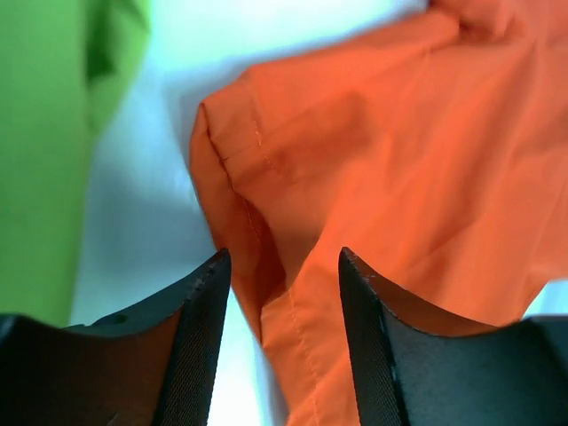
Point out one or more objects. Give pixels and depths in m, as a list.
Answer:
- orange hem (293, 294): 0.178 m

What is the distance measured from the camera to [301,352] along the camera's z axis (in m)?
0.189

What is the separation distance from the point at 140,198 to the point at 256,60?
0.074 m

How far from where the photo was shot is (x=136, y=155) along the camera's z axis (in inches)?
4.94

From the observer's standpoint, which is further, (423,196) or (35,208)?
(423,196)

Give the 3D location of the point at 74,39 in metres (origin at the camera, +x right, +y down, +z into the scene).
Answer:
(-0.057, -0.047, 0.093)

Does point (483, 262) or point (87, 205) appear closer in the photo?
point (87, 205)

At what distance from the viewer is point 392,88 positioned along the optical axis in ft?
0.634

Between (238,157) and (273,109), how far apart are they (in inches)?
1.07

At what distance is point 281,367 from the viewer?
18.4cm

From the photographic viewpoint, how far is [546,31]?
10.62 inches

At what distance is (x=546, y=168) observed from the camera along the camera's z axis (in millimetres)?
308

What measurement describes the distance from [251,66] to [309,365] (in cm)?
15.5

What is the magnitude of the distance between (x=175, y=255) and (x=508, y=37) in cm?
25.8

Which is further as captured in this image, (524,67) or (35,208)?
(524,67)

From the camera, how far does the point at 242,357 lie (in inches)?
6.68

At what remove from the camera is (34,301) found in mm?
97

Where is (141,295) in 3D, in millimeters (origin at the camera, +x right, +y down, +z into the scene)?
(-56, 31, 134)
